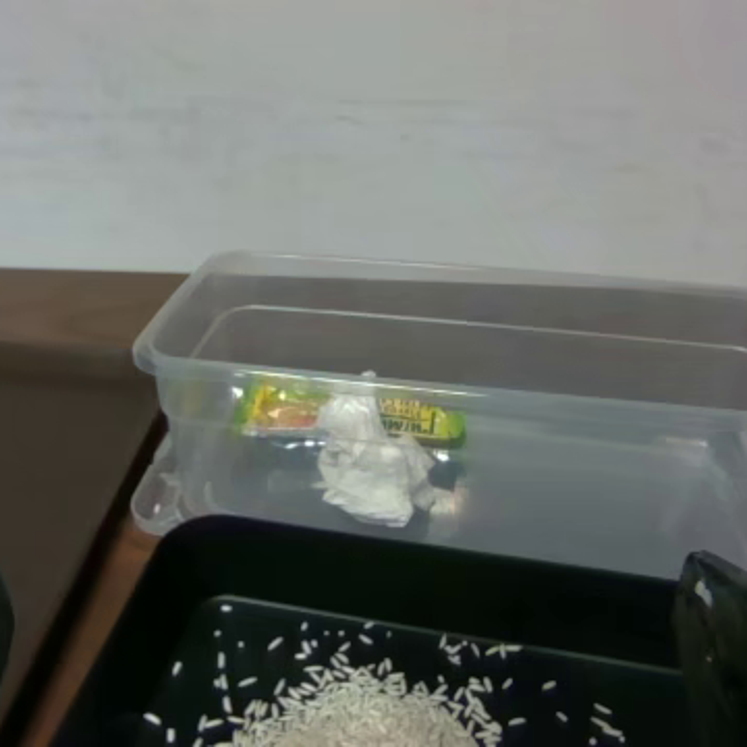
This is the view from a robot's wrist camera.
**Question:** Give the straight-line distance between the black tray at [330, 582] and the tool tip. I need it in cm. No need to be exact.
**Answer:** 20cm

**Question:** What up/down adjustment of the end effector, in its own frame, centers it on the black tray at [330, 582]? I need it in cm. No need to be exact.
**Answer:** 13cm down

